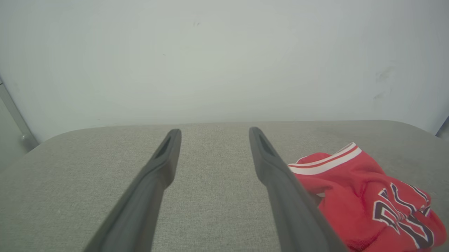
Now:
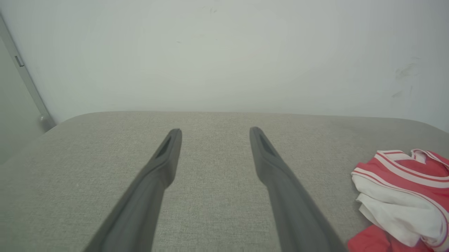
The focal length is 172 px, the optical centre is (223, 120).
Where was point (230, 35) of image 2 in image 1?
[214, 46]
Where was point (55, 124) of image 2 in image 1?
[38, 143]
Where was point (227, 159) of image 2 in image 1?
[214, 173]
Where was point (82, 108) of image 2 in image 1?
[66, 125]
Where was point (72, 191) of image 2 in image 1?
[54, 218]
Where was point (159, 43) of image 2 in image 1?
[143, 56]
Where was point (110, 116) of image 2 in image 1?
[94, 133]
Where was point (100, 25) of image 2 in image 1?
[81, 41]
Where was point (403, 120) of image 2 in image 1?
[385, 121]
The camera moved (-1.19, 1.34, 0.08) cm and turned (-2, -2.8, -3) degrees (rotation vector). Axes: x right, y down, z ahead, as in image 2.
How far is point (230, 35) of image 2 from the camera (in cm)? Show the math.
In image 1: (214, 46)
Lens distortion: small
Corrected for the turn = (214, 46) rotated by (2, 2.8, 3) degrees = (226, 39)
Shift in x = 226 - 230 = -4 px, too small to triangulate
Estimated depth ~ 53.9 cm
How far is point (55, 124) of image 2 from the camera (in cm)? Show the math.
In image 1: (38, 143)
Lens distortion: too large to triangulate
Estimated depth ~ 68.6 cm
